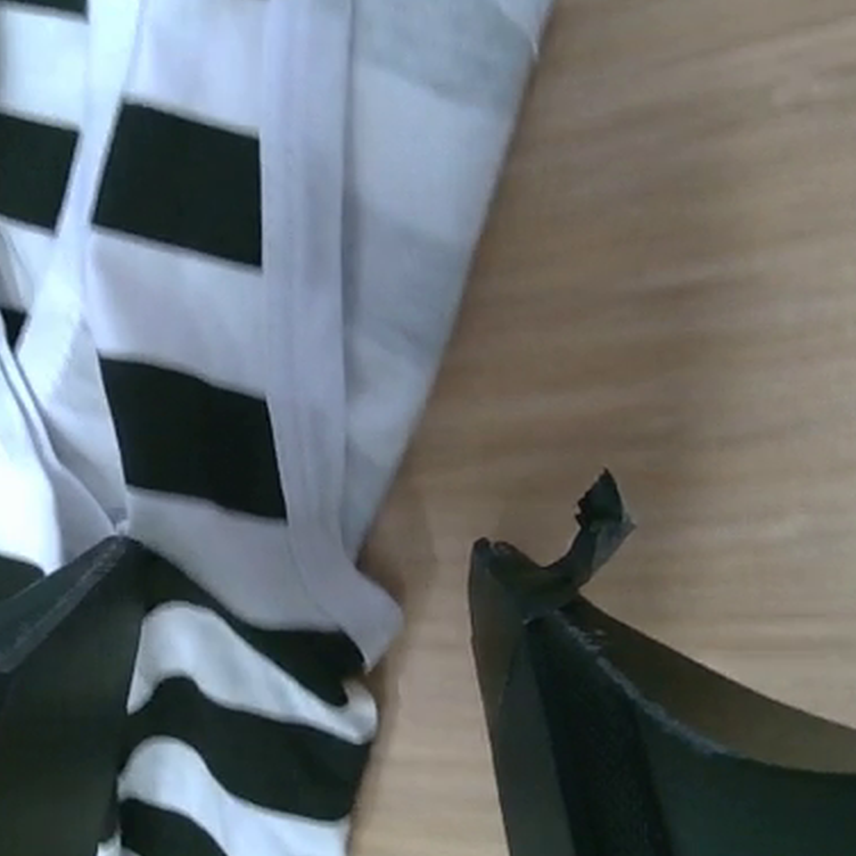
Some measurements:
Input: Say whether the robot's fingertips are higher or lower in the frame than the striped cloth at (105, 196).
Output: Lower
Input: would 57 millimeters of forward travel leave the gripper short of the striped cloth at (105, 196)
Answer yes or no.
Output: No
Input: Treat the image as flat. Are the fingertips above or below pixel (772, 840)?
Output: Above
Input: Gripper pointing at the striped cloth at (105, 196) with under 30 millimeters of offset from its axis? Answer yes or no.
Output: No
